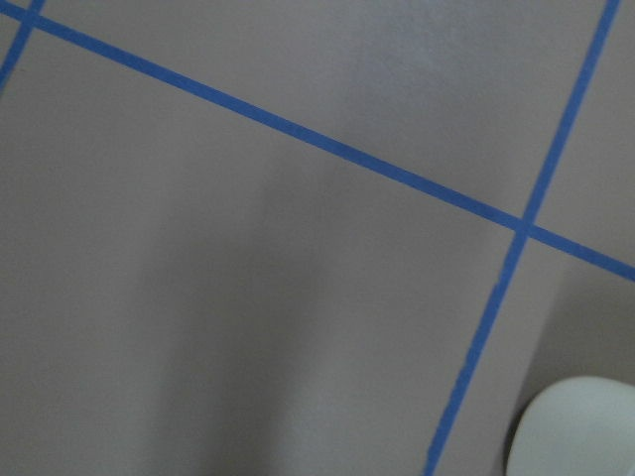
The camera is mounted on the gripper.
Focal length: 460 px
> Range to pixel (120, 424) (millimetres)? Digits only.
347
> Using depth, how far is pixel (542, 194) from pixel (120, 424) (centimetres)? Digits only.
37.1
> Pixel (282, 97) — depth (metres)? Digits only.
0.357
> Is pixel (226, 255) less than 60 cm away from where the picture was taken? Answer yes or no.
Yes.
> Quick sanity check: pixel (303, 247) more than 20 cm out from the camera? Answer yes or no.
Yes.
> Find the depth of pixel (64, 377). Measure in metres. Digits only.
0.347
